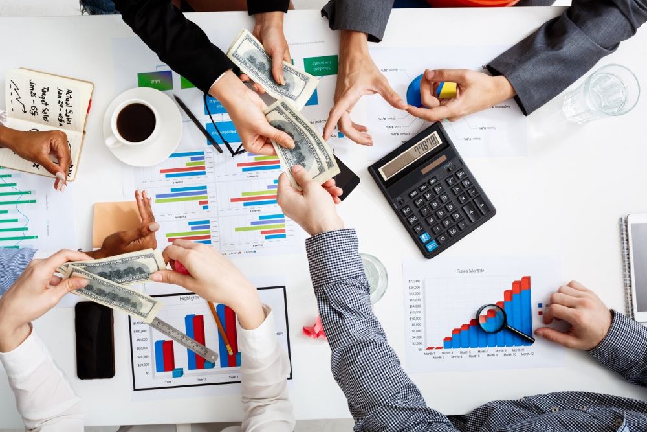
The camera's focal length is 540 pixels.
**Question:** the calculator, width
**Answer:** Roughly 5.7 inches.

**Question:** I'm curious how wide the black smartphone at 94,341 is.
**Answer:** Probably around 2.5 inches.

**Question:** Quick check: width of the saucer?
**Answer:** About 5.3 inches.

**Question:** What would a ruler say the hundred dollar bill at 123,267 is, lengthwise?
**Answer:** It measures roughly 6.5 inches.

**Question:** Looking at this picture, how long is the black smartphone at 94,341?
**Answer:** Looks like 5.1 inches.

